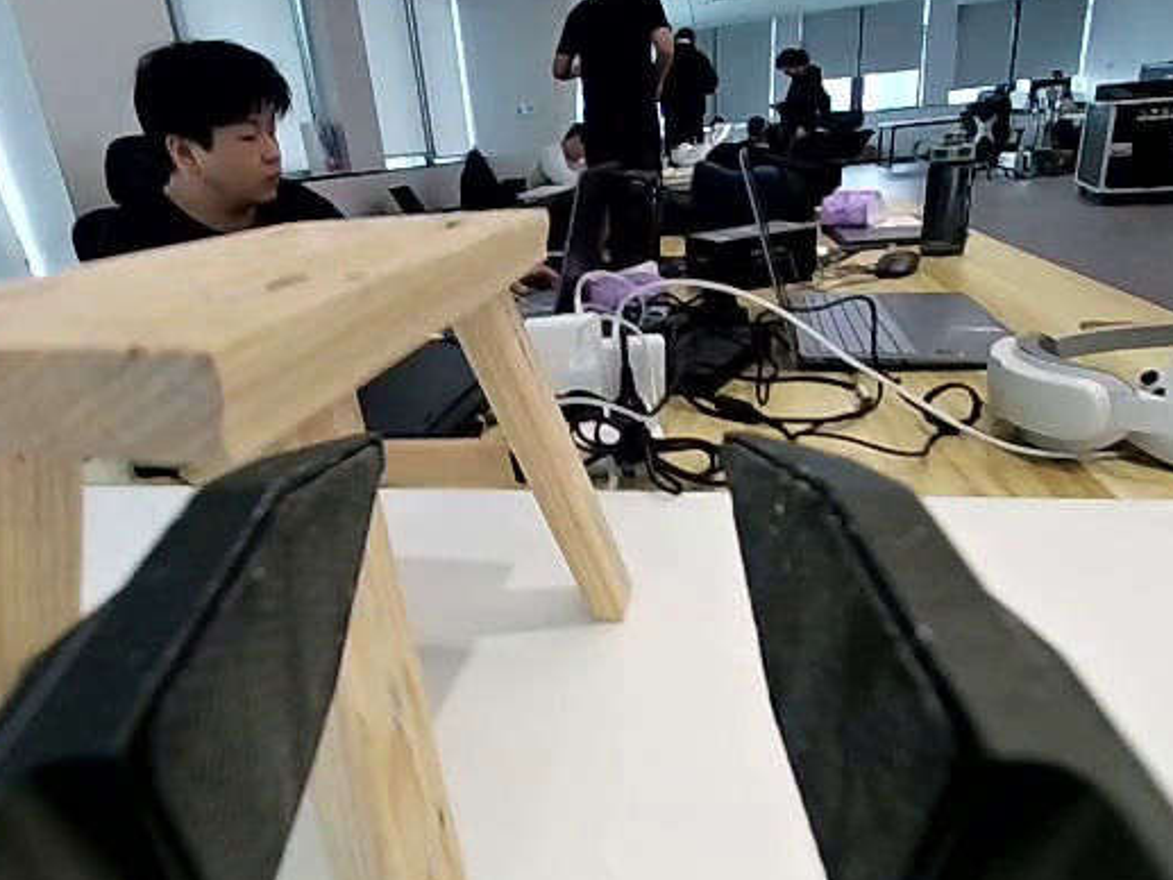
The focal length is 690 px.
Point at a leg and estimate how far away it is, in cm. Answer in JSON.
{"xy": [493, 334], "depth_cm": 29.6}
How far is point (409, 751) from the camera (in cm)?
19.0
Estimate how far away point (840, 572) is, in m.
0.07
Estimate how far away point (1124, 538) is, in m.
0.42
